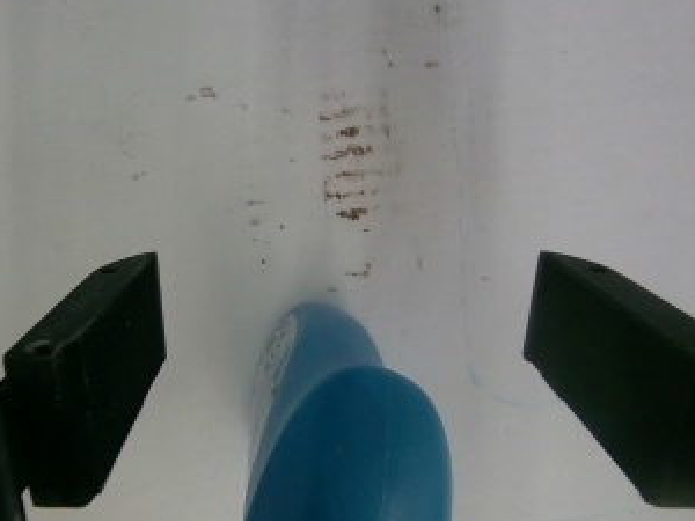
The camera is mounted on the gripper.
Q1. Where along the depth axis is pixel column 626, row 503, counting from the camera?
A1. Pixel column 626, row 503 sits about 32 cm away.

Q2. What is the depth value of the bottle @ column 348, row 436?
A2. 12 cm from the camera.

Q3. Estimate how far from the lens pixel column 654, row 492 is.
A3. The depth is 8 cm.

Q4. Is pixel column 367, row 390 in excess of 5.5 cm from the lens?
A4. yes

